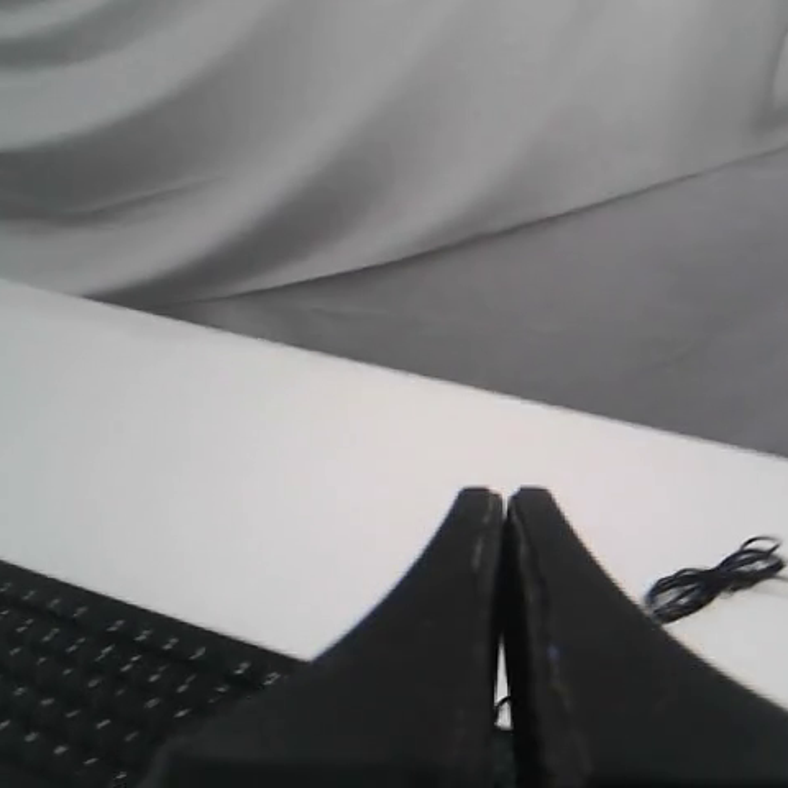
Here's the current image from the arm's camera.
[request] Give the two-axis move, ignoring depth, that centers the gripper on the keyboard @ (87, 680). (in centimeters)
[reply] Left by 21.3 cm; down by 23.5 cm
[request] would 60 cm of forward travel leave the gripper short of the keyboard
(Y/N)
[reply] N
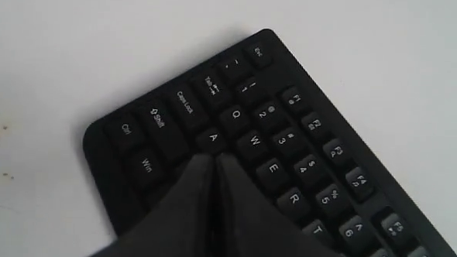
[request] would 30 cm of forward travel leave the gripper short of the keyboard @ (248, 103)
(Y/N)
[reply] N
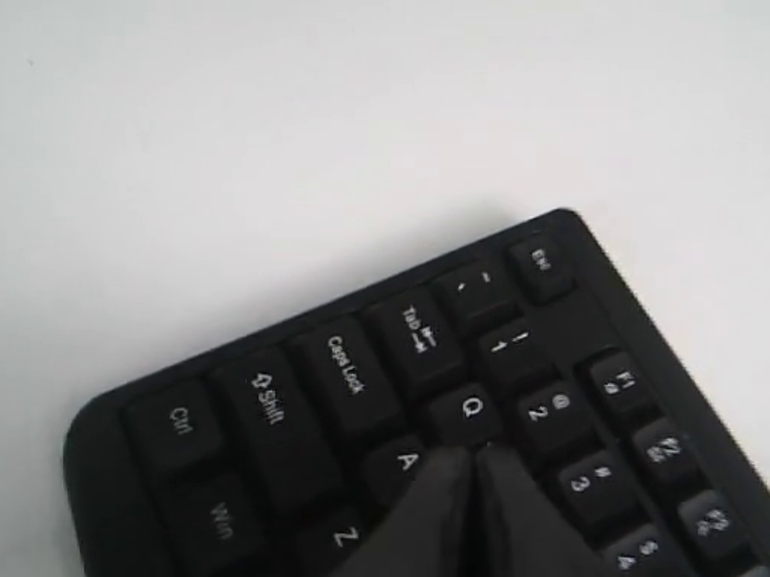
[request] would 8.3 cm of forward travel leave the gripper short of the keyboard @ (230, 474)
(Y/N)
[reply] N
